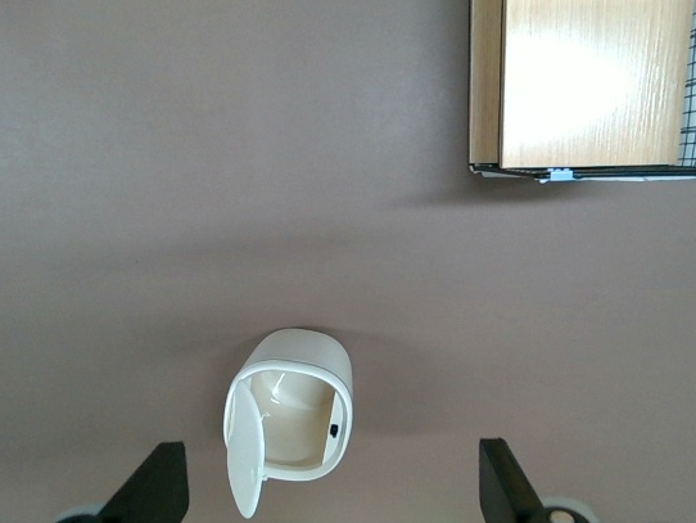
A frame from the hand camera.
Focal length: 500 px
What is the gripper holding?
Nothing

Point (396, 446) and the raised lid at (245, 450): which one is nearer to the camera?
The raised lid at (245, 450) is in front.

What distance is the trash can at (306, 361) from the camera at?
It's about 51.6 cm away.

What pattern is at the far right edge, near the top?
There is a grid of thin black wires.

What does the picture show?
A small white container with its lid open sits on a plain greyish-brown surface, with dark gripper fingers at the bottom edge and a light wood-look object with black wire mesh at the top right.

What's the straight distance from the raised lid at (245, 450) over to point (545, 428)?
~40.1 cm

